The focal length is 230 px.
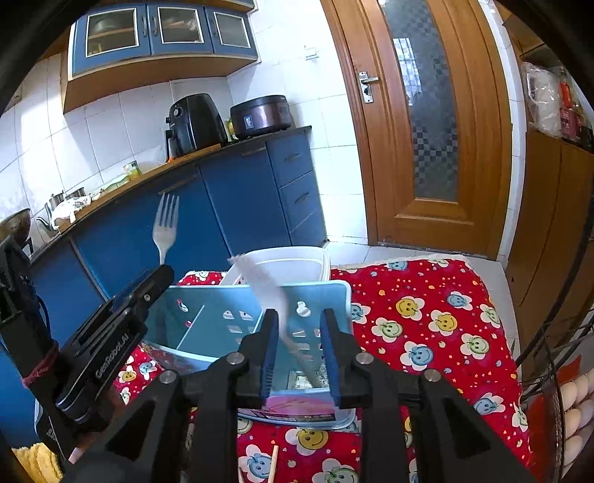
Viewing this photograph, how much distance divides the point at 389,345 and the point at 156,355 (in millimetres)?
243

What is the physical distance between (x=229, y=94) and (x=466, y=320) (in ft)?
5.649

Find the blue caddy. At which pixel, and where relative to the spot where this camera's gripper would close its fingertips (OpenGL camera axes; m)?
(230,319), offset (-0.061, -0.018, -0.062)

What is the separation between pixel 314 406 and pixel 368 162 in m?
1.241

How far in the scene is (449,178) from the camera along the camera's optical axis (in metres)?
0.955

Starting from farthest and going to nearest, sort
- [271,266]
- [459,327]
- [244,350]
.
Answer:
[271,266] → [459,327] → [244,350]

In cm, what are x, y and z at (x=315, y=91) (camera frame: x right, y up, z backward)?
(9.7, 93.2, -102.5)

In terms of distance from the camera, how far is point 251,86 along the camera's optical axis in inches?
45.24

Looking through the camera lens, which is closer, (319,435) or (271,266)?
(319,435)

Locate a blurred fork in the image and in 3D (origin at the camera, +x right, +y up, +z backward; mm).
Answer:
[267,286], at (-21, -19, -154)

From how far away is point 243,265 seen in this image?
15.2 cm

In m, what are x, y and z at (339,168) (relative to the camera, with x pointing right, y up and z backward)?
(0.244, 0.529, -1.251)

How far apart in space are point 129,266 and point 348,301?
624mm

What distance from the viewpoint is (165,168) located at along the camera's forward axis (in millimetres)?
543

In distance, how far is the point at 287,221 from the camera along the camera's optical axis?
1.144m

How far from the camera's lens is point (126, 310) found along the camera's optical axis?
0.110 meters

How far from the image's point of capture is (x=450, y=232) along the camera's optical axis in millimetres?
1095

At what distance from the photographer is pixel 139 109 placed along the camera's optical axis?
759 mm

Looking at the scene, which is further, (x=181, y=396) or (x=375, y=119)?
(x=375, y=119)
